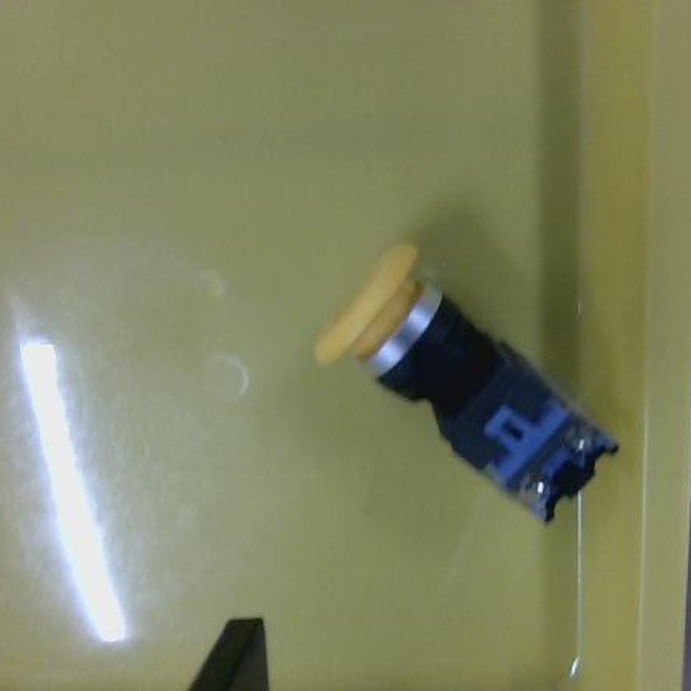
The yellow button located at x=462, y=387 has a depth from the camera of 0.178 m.
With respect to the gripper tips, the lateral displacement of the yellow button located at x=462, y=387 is 0.003 m to the left.
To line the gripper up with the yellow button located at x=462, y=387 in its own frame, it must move 0.051 m up.
